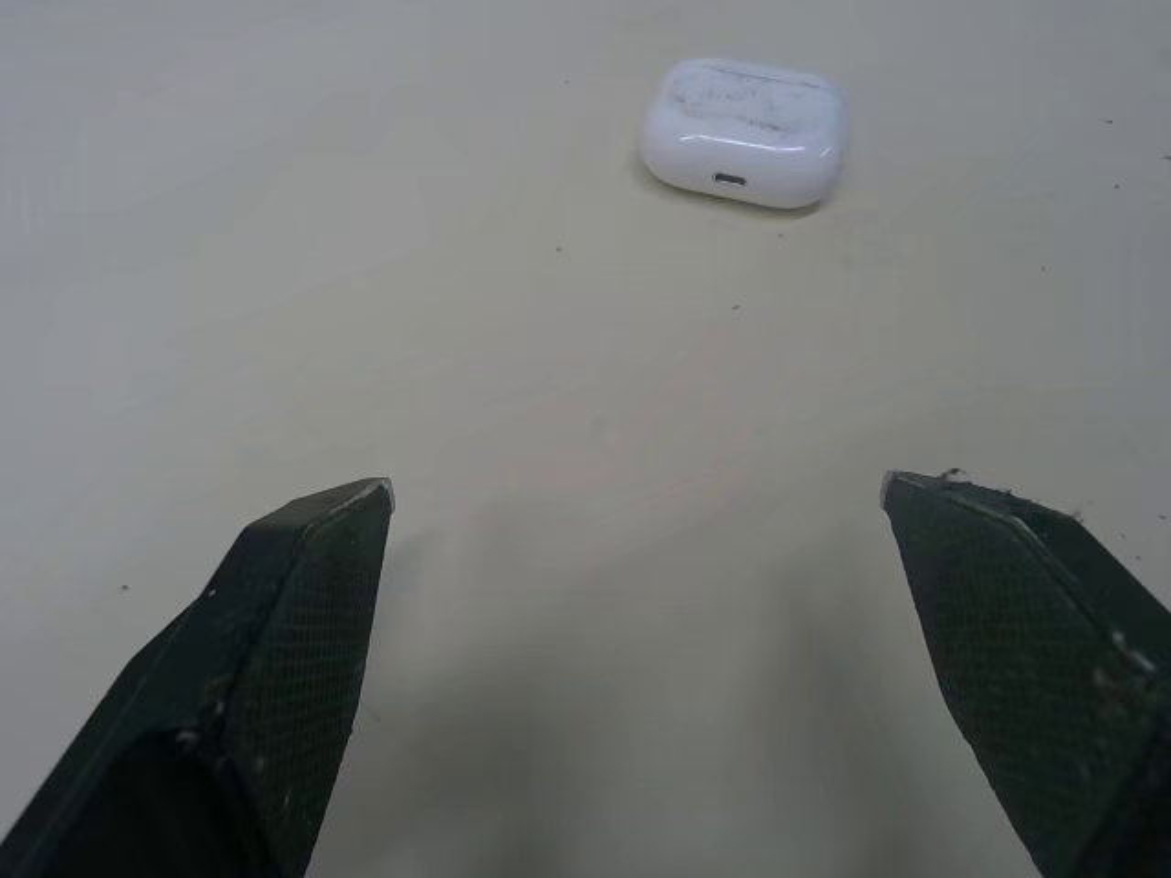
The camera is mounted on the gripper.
> the case, width
Tell me briefly.
46 millimeters, roughly.
> What is the distance between the camera and the case? Tell me briefly.
Somewhere near 161 millimeters.
